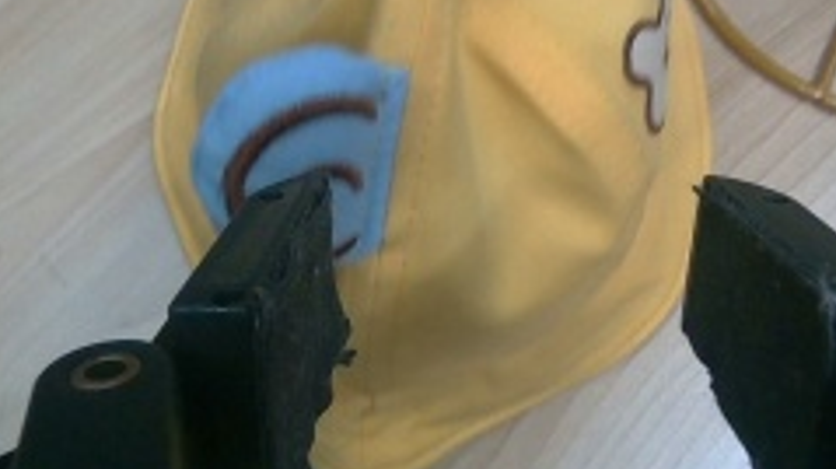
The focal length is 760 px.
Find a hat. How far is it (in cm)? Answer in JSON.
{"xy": [435, 40], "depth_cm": 14.2}
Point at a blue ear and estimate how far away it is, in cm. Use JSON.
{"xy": [302, 113], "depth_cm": 14.3}
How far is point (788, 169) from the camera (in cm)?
25.9
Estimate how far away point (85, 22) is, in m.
0.28
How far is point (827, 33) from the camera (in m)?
0.27
